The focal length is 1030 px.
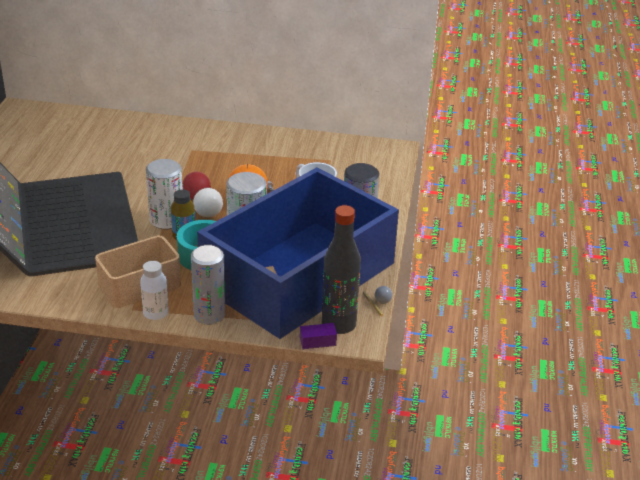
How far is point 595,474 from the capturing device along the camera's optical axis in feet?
7.889

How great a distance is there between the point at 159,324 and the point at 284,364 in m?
0.962

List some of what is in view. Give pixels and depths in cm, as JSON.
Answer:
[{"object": "can", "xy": [162, 190], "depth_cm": 191.7}]

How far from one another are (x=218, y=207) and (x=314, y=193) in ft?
0.619

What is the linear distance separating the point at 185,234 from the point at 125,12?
0.594 metres

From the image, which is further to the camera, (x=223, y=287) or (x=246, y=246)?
(x=246, y=246)

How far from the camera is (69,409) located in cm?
252.2

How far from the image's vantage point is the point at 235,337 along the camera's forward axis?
68.03 inches

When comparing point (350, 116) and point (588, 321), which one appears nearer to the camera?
point (350, 116)

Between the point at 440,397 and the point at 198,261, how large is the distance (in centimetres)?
110.8

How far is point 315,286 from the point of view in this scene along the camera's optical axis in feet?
5.706

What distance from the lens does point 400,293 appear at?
2.527 m

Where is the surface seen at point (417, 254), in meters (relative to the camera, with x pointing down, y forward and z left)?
(0.043, 3.086, -0.291)

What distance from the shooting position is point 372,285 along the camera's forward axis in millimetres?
1854

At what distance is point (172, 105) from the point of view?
91.48 inches

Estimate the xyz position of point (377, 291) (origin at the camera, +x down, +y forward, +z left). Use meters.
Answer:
(0.090, 1.798, -0.100)

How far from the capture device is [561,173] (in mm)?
3487

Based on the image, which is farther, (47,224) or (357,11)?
(357,11)
